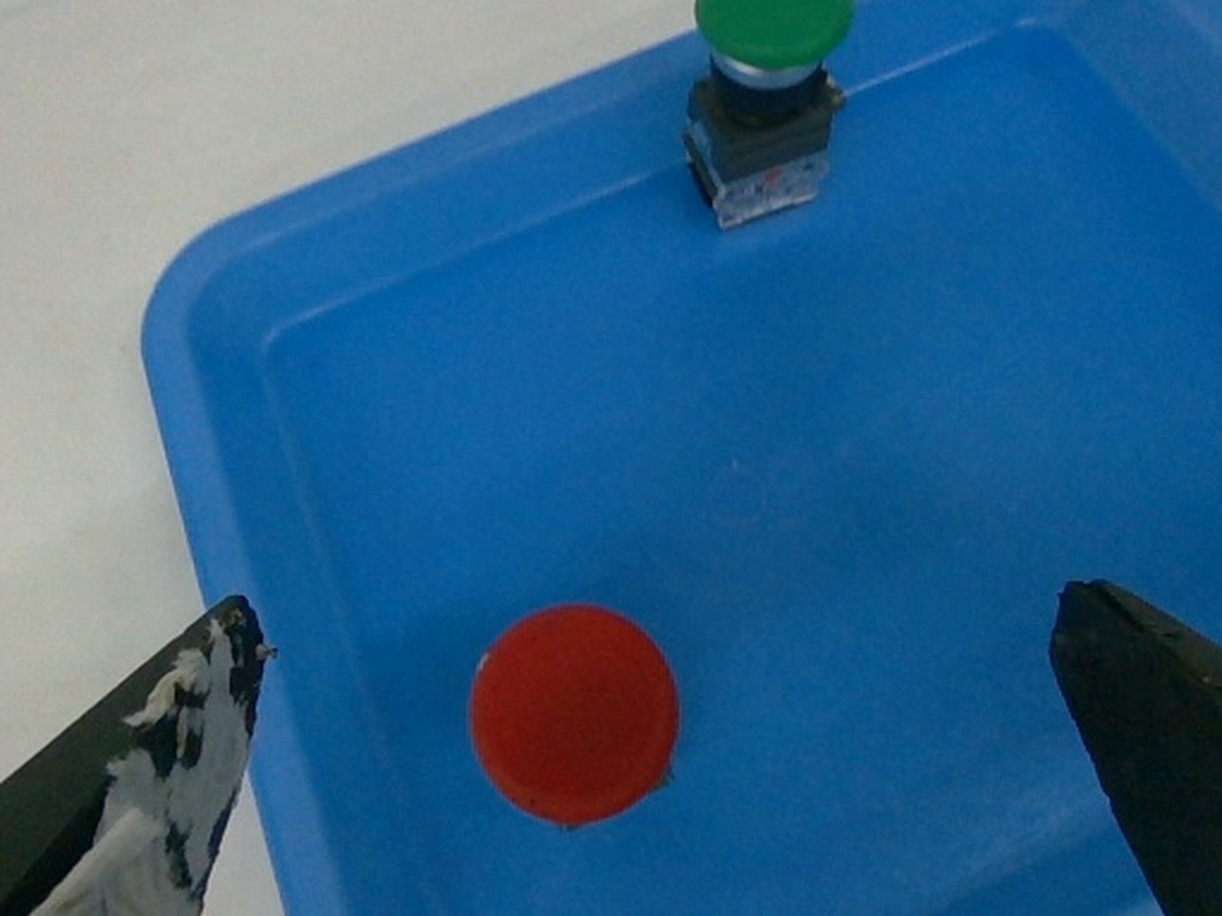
Locate the red button and estimate the distance from the camera (inches). (x=575, y=713), 7 inches
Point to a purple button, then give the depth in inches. I can't spot any purple button.
